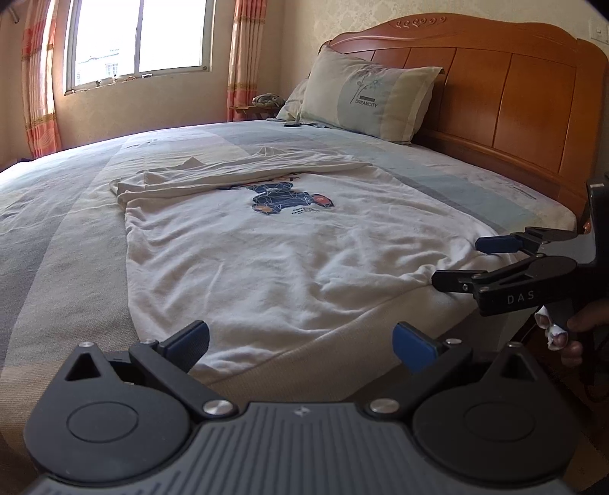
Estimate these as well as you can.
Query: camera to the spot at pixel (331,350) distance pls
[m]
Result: approximately 0.161 metres
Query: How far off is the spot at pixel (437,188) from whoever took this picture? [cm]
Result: approximately 47.0 centimetres
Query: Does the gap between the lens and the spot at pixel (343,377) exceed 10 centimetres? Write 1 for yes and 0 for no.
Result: 1
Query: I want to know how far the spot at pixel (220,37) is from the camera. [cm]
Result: approximately 196.2 centimetres
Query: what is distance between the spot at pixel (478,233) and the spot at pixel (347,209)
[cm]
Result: approximately 17.7 centimetres
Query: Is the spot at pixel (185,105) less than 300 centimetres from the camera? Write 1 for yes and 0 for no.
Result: 1
